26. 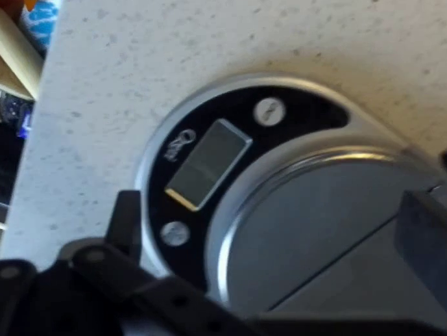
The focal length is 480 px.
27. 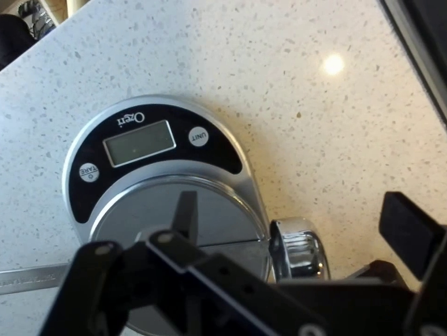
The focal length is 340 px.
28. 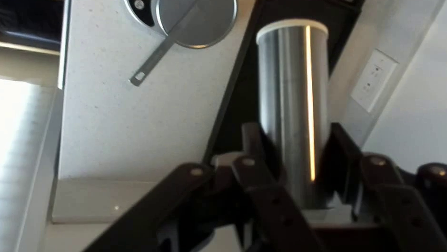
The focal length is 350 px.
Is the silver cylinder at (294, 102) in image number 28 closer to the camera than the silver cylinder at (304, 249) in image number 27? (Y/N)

Y

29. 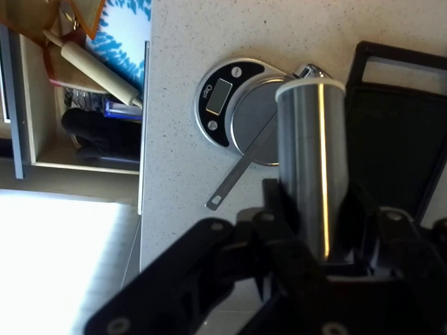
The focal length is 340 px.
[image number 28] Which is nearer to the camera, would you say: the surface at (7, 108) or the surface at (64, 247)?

the surface at (64, 247)

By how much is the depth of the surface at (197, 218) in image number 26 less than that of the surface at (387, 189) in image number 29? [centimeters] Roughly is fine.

34 cm

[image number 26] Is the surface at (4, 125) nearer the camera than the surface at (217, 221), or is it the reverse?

the surface at (217, 221)

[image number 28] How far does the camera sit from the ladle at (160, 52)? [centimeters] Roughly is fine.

62 cm

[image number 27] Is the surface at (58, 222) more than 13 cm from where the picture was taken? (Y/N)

Y

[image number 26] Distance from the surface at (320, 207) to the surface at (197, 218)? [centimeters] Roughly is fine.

7 cm

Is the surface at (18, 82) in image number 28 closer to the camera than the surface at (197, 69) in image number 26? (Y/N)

N

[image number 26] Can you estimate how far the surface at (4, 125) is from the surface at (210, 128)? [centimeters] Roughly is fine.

79 cm

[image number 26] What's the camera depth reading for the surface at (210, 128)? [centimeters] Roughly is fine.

27 cm

